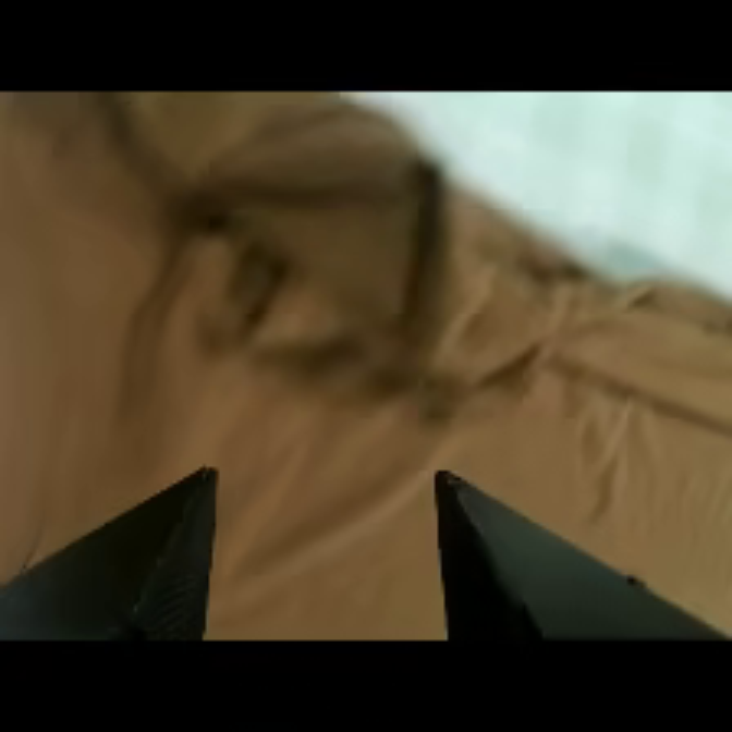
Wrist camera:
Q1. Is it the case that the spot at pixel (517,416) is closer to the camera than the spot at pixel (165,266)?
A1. no

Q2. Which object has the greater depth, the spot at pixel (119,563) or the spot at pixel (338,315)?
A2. spot at pixel (338,315)

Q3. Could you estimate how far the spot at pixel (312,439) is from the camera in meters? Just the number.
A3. 0.350

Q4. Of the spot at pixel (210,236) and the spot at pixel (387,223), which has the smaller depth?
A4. spot at pixel (210,236)

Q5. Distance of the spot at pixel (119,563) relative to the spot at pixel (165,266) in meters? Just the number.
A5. 0.231

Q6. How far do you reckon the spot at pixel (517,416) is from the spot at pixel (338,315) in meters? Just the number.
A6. 0.136

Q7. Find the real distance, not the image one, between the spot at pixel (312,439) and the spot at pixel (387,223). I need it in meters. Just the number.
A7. 0.103

